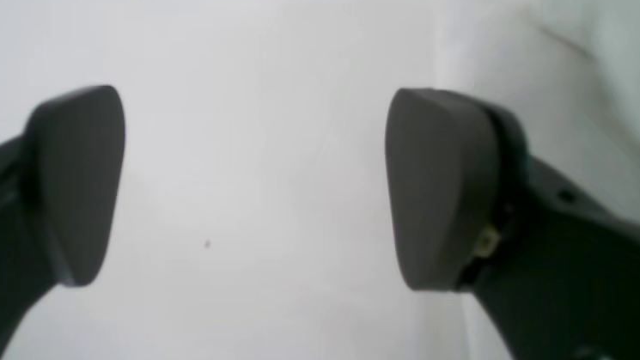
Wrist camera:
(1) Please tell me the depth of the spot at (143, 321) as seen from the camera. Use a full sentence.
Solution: The spot at (143, 321) is at a depth of 0.215 m.
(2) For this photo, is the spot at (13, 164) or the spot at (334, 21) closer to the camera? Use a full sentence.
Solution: Between the spot at (334, 21) and the spot at (13, 164), the nearer to the camera turns out to be the spot at (13, 164).
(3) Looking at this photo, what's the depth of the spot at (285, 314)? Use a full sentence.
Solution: In this image, the depth of the spot at (285, 314) is roughly 0.208 m.
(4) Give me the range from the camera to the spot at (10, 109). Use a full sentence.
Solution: From the viewpoint of this photo, the spot at (10, 109) is 0.239 m away.
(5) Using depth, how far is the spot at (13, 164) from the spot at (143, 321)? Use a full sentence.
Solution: The distance from the spot at (13, 164) to the spot at (143, 321) is 0.160 m.
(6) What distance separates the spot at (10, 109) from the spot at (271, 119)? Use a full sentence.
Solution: The spot at (10, 109) and the spot at (271, 119) sit about 0.150 m from each other.
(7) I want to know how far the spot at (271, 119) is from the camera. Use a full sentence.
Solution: The distance from the camera to the spot at (271, 119) is 0.221 m.
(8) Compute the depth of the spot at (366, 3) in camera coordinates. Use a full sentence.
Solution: From where the picture was taken, the spot at (366, 3) is about 0.226 m away.
